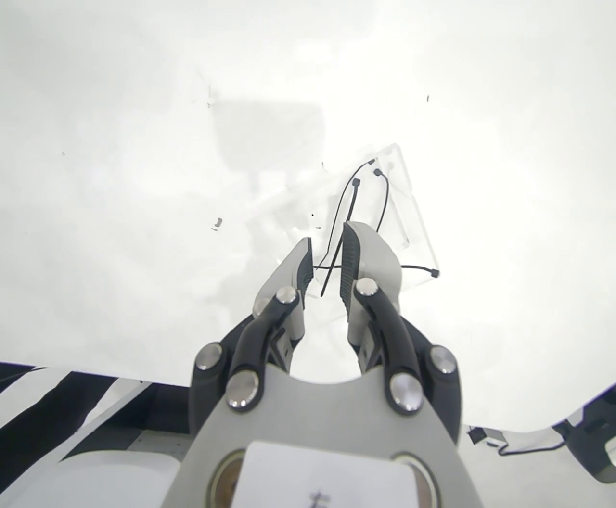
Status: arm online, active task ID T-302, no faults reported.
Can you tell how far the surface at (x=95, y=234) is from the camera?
0.158 m
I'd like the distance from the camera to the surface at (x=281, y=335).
0.077 m
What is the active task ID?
The active task ID is T-302.
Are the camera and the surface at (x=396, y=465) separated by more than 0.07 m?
nope
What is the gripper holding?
The gripper's jaws are open and it doesn't appear to be holding anything.
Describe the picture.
A robot gripper with open grey jaws points at thin black ties and a clear plastic container on a white surface.
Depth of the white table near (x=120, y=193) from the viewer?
0.148 m
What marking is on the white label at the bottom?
The white label has a small dark handwritten-looking mark on it.
